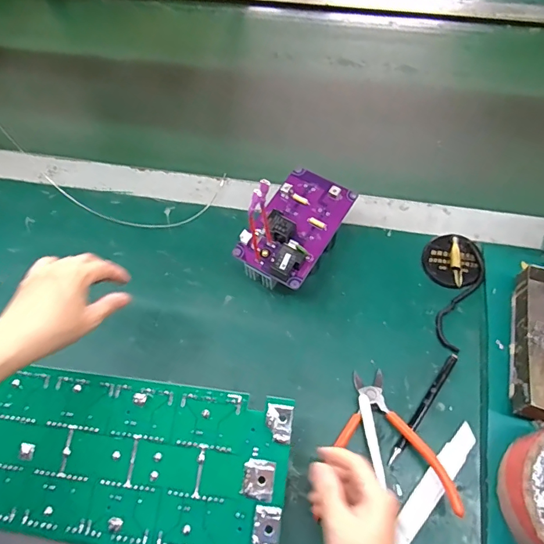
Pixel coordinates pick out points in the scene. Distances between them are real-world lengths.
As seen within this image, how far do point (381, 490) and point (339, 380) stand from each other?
0.144 m

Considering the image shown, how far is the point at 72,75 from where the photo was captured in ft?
2.325

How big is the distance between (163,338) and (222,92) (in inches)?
16.81

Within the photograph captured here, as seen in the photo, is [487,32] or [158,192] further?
[487,32]

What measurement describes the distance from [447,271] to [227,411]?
0.306 m

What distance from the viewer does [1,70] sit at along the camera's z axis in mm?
703

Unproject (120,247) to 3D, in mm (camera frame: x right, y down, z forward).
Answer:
(-195, -32, 555)

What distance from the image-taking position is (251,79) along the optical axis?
71.4cm

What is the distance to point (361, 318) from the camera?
50.2 centimetres

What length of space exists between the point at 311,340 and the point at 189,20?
0.621 m

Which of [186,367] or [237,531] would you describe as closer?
[237,531]

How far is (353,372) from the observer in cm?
46.7

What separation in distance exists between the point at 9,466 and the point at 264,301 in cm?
29.2

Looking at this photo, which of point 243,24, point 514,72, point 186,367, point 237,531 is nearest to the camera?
point 237,531

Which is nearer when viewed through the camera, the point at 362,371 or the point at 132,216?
the point at 362,371

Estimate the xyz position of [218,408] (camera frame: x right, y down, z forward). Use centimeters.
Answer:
(-4.9, 12.4, 39.1)

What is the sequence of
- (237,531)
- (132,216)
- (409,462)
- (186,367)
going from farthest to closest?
1. (132,216)
2. (186,367)
3. (409,462)
4. (237,531)

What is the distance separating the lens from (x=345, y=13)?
784 millimetres

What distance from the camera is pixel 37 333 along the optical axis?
12.54 inches

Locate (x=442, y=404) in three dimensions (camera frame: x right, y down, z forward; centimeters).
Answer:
(17.8, 13.9, 45.2)

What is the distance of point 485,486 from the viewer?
1.363 feet

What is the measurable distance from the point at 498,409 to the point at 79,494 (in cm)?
41.1

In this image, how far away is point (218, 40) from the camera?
0.744 m
